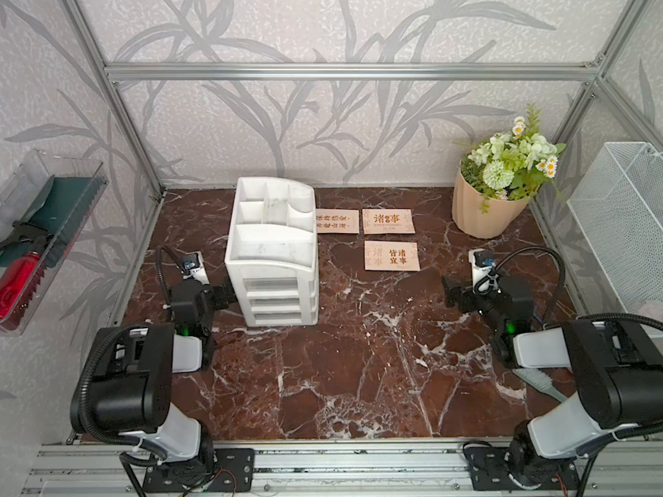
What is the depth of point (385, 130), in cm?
112.8
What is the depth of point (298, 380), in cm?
86.4
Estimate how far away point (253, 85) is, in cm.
101.1
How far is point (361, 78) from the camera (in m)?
1.009
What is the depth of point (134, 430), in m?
0.456
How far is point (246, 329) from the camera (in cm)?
93.8
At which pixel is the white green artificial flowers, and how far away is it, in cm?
(513, 164), 84.2 cm
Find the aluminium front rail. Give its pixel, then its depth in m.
(413, 470), 0.763 m
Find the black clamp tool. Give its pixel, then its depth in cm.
(40, 237), 66.7 cm
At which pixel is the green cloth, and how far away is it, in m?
(59, 210), 0.744 m
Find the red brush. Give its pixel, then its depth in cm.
(13, 295), 59.1 cm
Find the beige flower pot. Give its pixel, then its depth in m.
(469, 218), 1.039 m
